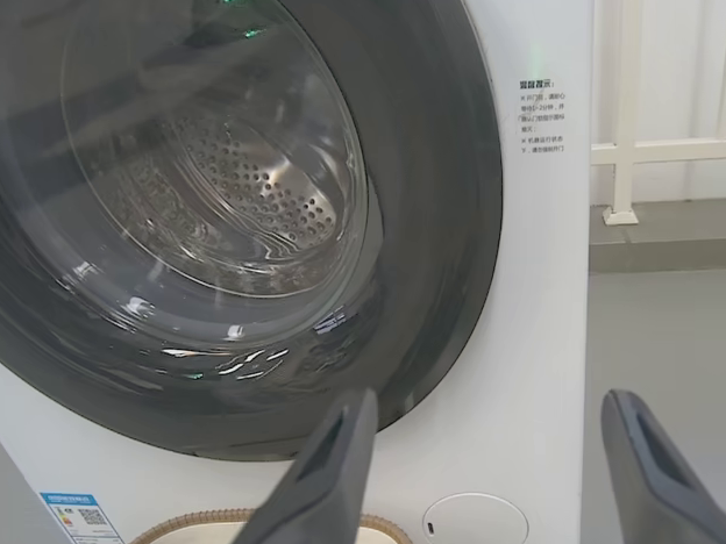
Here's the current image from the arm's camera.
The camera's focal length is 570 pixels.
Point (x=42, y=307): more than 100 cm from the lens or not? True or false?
false
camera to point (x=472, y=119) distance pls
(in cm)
It's about 31.0 cm away.
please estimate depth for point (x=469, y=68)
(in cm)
Somewhere near 30.0 cm.
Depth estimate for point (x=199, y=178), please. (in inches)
The depth is 18.8 in.
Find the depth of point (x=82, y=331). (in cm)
49.1 cm from the camera.
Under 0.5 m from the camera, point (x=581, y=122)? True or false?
true
